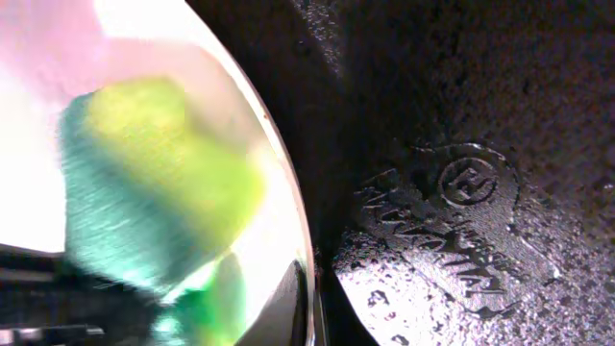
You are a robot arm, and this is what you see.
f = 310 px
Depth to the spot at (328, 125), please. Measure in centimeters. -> 8.7 cm
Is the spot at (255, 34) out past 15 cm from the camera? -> no
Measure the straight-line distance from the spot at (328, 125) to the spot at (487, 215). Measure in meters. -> 0.050 m
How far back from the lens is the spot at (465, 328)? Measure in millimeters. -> 98 mm
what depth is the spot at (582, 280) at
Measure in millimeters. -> 83 mm
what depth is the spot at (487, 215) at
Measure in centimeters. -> 8.4 cm
